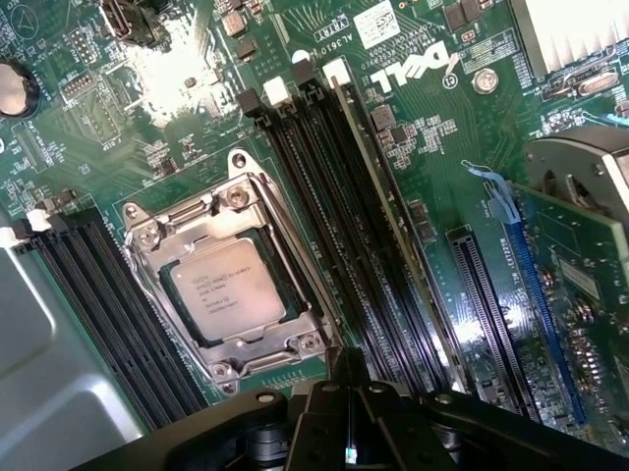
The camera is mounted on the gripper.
1. Guess how far the cpu at pixel column 223, row 290 is from the lens. Measure in cm.
16.3
2. Find how much deeper the green motherboard at pixel column 432, row 147 is than point column 563, row 24 in this image. Measure in cm.
2.8
3. depth of point column 509, row 263
Measure in cm.
14.8
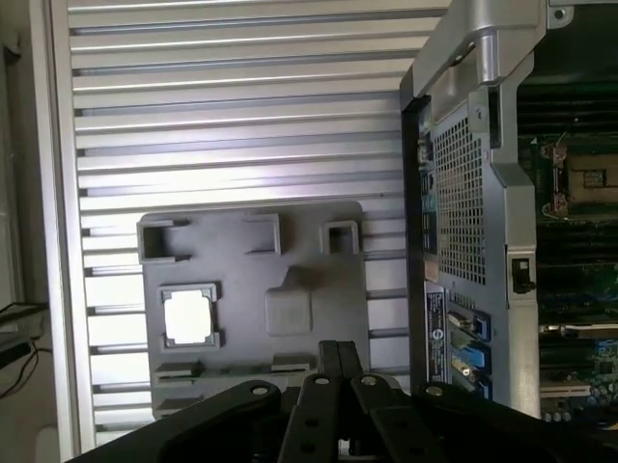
4. Guess how far the case wall at pixel column 464, row 192 is from the lens. Measure in cm.
25.9
5. depth of the cpu at pixel column 188, row 317
Measure in cm.
35.5
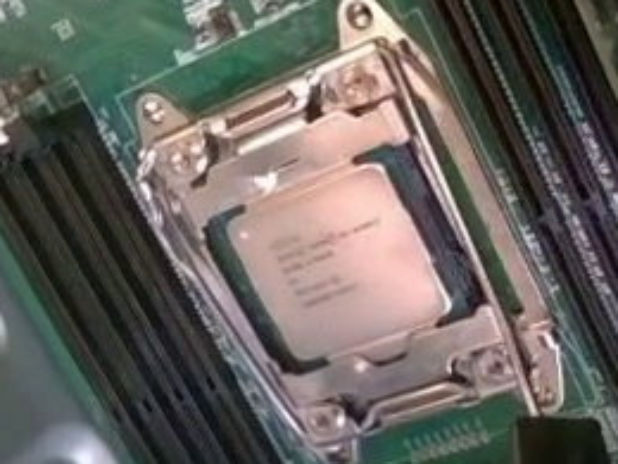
6. Guess how far the cpu at pixel column 341, row 253 is from the lens. Measure in cm.
20.9
7. depth of point column 231, row 24
Measure in cm.
20.6
